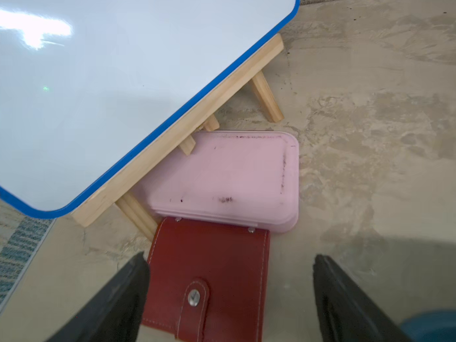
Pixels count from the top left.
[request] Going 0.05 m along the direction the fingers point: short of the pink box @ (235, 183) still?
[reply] Yep
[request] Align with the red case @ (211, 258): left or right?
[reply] The red case @ (211, 258)? left.
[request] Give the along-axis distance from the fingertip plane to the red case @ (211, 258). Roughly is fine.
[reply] Around 6 cm forward.
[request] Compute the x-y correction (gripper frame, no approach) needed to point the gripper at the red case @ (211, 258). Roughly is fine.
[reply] Move the gripper 2 cm left and 7 cm down.
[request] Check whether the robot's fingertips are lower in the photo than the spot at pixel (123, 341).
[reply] Nope.
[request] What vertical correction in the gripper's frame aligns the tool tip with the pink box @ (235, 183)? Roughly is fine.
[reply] In the gripper's frame, the vertical correction needed to align with the pink box @ (235, 183) is 4 cm down.
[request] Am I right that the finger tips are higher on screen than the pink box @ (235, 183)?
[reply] Nope.
